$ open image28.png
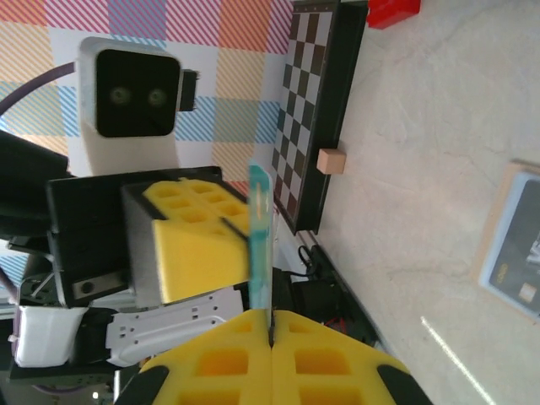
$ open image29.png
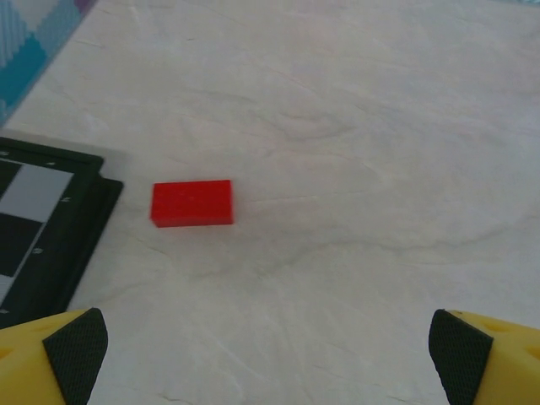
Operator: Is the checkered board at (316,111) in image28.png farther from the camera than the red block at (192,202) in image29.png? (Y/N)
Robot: Y
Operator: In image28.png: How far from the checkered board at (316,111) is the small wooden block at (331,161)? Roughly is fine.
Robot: Approx. 8 cm
